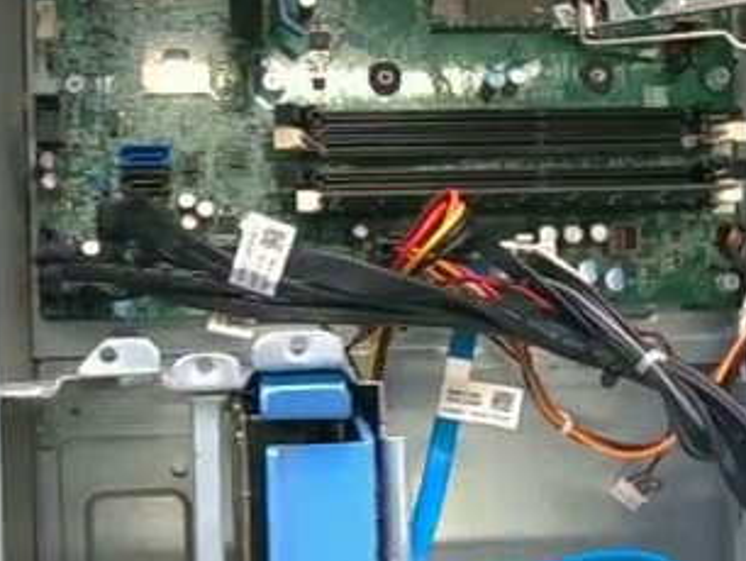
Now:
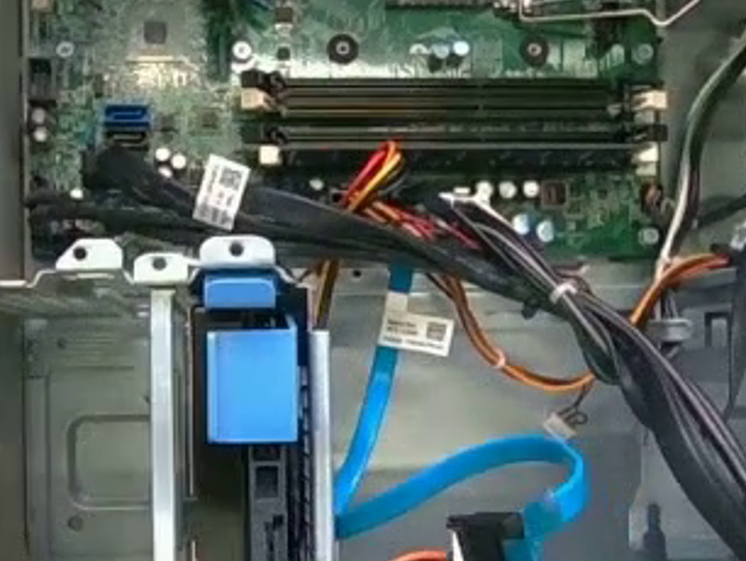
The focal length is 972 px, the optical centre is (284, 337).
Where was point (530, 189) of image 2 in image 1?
[598, 233]
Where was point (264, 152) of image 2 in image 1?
[302, 197]
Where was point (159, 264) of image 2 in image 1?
[205, 366]
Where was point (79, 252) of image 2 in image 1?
[107, 353]
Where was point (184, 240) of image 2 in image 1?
[218, 307]
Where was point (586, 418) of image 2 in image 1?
[660, 484]
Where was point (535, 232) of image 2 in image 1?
[603, 281]
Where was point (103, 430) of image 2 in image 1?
[125, 506]
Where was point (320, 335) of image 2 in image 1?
[394, 441]
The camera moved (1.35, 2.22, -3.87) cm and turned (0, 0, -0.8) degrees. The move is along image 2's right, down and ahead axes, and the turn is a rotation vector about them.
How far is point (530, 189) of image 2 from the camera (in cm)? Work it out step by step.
Match in image 1: (598, 233)
Lens distortion: small
Without the rotation = (598, 233) rotated by (0, 0, 0.8) degrees = (599, 237)
Disparity in x = 599 - 530 = 69 px
Pixels from centre = 599 - 284 = 315 px
Depth = (focal length · move right - pixels from centre · move ahead) / disparity = (972 · 1.35 - 315 · (-3.87)) / 69 = (1312.2 - (-1219.05)) / 69 = 2531.25 / 69 = 36.7 cm
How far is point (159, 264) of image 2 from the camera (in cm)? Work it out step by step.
Match in image 1: (205, 366)
Lens distortion: small
Without the rotation = (205, 366) rotated by (0, 0, 0.8) degrees = (205, 365)
Disparity in y = 365 - 264 = 101 px
Pixels from centre = 365 - 337 = 28 px
Depth = (focal length · move down - pixels from centre · move ahead) / disparity = (972 · 2.22 - 28 · (-3.87)) / 101 = (2157.84 - (-108.36)) / 101 = 2266.2 / 101 = 22.4 cm
